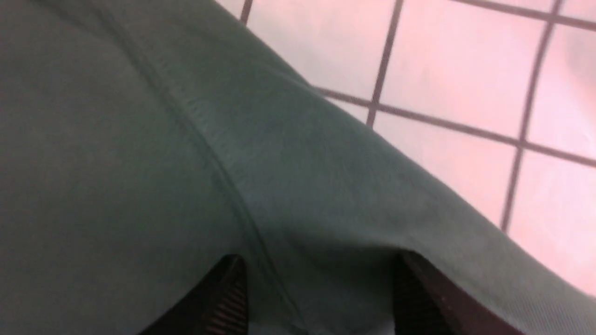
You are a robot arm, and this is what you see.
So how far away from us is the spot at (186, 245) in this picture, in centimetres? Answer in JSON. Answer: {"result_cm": 12.5}
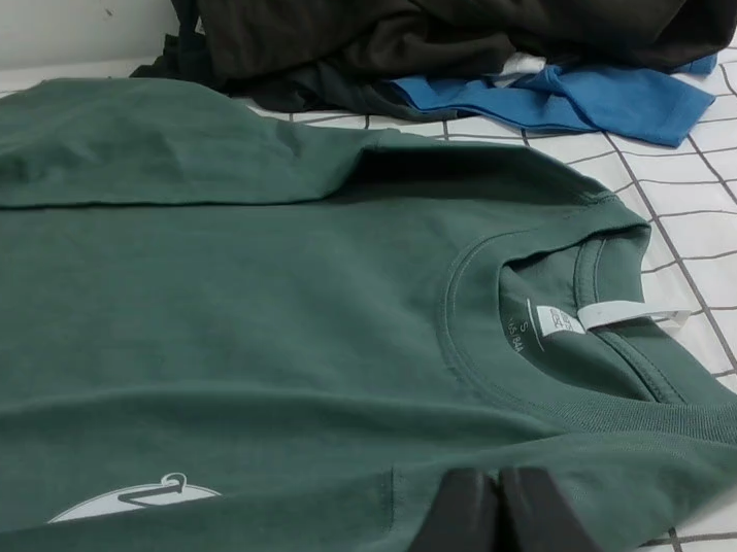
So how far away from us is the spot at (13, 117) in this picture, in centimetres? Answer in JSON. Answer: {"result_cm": 62.5}
